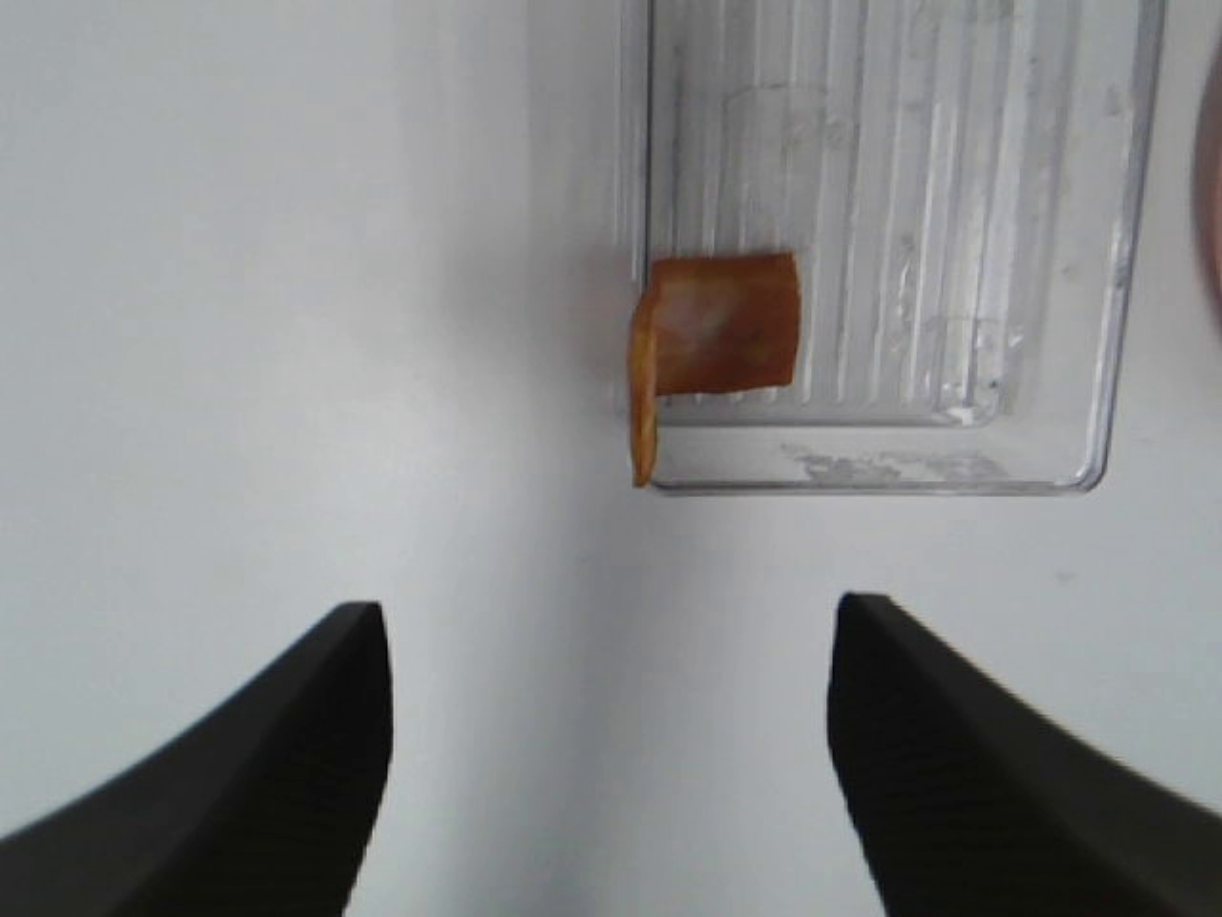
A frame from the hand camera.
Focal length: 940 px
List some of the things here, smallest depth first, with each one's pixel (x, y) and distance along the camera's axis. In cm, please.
clear plastic tray: [953, 186]; 29.3 cm
reddish-brown round object: [1207, 182]; 30.3 cm

